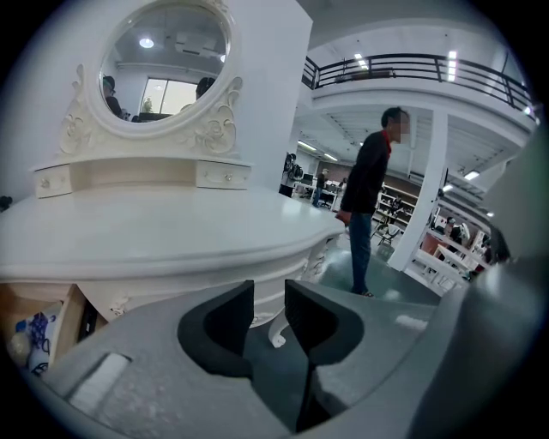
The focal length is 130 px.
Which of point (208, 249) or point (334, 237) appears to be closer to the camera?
point (208, 249)

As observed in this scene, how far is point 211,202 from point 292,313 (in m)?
0.246

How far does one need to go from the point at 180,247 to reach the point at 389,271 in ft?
8.364

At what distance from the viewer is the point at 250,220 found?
8.31 inches

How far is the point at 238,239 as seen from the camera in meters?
0.152

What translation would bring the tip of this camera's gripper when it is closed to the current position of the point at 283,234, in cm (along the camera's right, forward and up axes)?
(0.8, 7.6, 2.9)

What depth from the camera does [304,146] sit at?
412.6cm

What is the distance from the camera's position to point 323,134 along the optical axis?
3.544 metres

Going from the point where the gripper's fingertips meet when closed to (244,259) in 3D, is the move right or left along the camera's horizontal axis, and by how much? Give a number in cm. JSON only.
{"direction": "left", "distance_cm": 3.8}

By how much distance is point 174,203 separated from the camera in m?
0.216

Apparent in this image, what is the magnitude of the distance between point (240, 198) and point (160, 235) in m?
0.220

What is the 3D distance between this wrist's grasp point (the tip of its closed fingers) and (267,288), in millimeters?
104

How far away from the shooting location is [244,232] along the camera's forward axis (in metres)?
0.171

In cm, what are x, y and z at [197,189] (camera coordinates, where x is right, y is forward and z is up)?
(-20.9, 32.8, 8.1)

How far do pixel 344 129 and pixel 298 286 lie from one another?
4388 mm

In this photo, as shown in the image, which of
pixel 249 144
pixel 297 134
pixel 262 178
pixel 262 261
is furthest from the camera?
pixel 297 134

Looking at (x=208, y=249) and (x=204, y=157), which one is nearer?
(x=208, y=249)

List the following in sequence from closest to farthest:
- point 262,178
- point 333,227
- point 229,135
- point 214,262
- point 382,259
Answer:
point 214,262 → point 333,227 → point 229,135 → point 262,178 → point 382,259

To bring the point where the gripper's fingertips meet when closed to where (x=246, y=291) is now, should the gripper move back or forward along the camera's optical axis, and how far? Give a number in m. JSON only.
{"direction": "back", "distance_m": 0.028}

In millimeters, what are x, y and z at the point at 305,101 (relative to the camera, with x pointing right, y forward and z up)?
(670, 2060, 2365)

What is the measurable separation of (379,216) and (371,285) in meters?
4.807

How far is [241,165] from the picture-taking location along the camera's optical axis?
1.229 feet

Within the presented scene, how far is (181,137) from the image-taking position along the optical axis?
12.80 inches

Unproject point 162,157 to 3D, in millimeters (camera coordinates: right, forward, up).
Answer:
(-277, 251, 153)

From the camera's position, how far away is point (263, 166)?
602 millimetres

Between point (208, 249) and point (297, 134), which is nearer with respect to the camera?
point (208, 249)

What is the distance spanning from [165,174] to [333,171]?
221.84 inches
